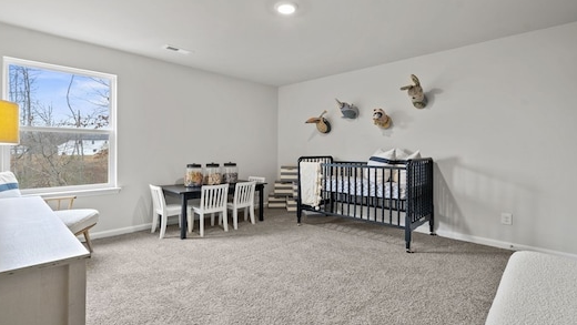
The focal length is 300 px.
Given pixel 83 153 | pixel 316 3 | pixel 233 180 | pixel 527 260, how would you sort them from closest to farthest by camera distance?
pixel 527 260
pixel 316 3
pixel 83 153
pixel 233 180

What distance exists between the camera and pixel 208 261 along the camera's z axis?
2734mm

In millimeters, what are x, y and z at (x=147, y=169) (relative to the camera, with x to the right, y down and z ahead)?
(-1781, 78, 3774)

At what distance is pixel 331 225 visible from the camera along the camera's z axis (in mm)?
4003

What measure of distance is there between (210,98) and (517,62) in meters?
3.74

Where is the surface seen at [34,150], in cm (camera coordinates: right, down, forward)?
(-258, -13, 305)

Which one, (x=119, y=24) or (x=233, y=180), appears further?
(x=233, y=180)

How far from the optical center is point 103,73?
339 cm

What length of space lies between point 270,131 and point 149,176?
86.7 inches

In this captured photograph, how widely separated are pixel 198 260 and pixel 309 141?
2.75m

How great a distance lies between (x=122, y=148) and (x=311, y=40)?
8.27 feet

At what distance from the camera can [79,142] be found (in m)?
3.35

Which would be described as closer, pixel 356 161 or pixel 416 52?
pixel 416 52

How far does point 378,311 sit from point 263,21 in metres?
2.45

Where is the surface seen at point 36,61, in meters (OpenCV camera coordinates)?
(-2.51, -1.01, 2.94)

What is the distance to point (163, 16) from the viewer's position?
8.29 ft

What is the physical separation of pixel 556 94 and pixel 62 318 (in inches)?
151

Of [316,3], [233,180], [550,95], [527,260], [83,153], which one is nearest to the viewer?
[527,260]

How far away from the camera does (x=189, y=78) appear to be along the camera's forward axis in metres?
4.11

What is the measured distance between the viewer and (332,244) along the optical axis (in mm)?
3209

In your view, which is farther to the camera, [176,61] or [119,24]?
[176,61]

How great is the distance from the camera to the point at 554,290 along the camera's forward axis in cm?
117

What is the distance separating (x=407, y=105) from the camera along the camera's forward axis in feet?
12.3
